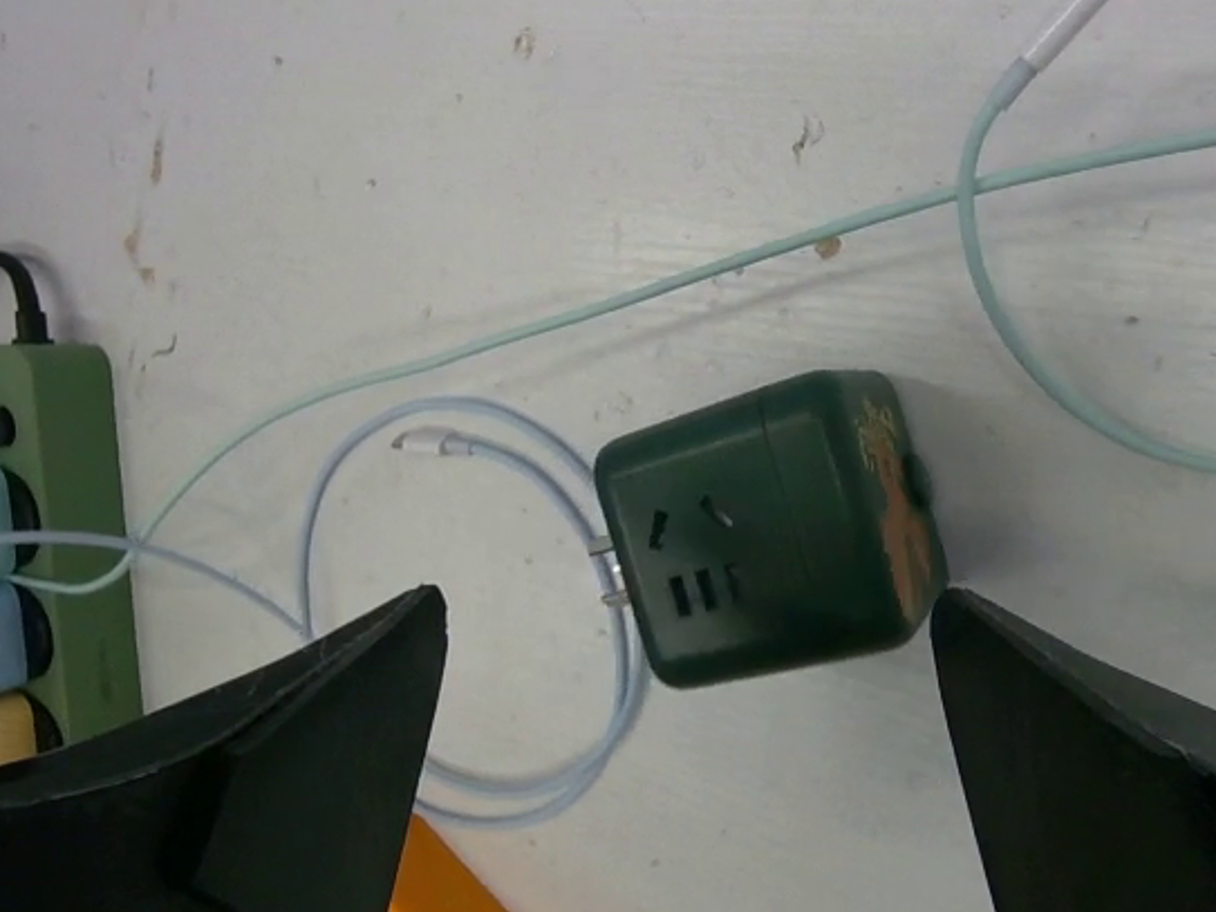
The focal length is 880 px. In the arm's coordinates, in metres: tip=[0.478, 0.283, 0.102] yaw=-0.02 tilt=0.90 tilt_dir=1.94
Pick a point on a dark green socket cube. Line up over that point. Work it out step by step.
Dark green socket cube: at (771, 518)
Spot straight below the gripper: (753, 586)
Offset right in the image ≈ 0.004 m
Offset up in the image ≈ 0.013 m
Image right, in the arm's axes = (cos(yaw), sin(yaw)) = (cos(-0.02), sin(-0.02)) = (1.000, -0.020)
Image up, in the arm's axes = (-sin(yaw), cos(yaw)) = (0.020, 1.000)
Move = offset right * image right + offset up * image up = 0.004 * (1.000, -0.020) + 0.013 * (0.020, 1.000) = (0.004, 0.013) m
Goal = tip + move = (0.478, 0.283) + (0.004, 0.013) = (0.482, 0.296) m
Distance to move = sqrt(0.004^2 + 0.013^2) = 0.014 m
Lined up already (within 0.02 m)? 0.014 < 0.02, so yes
